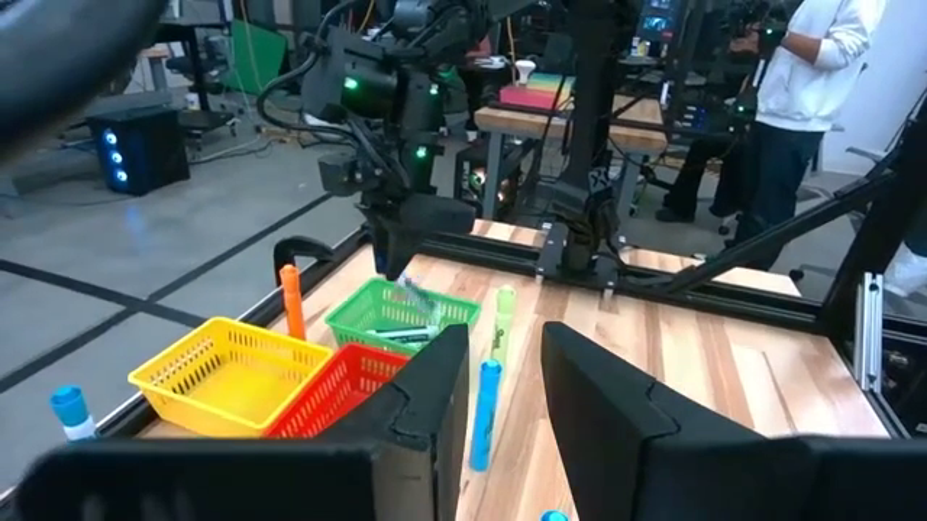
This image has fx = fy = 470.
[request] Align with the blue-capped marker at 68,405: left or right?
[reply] left
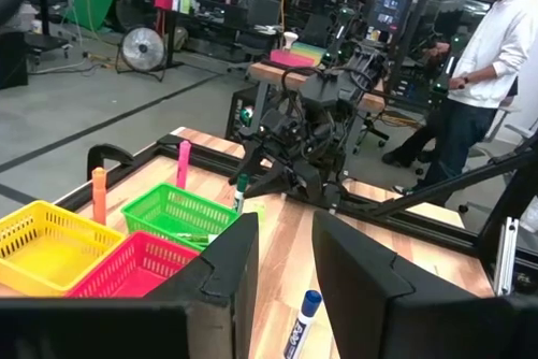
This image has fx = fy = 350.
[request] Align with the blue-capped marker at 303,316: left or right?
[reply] right
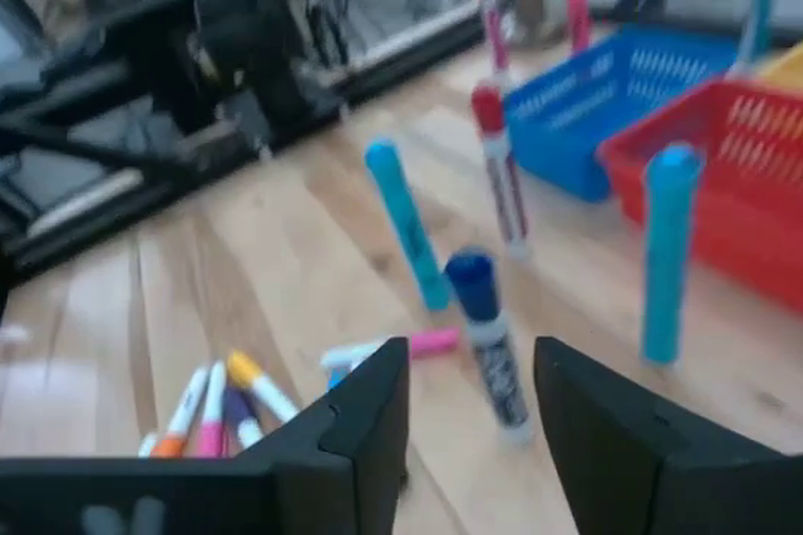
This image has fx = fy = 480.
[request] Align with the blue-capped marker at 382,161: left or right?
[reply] left
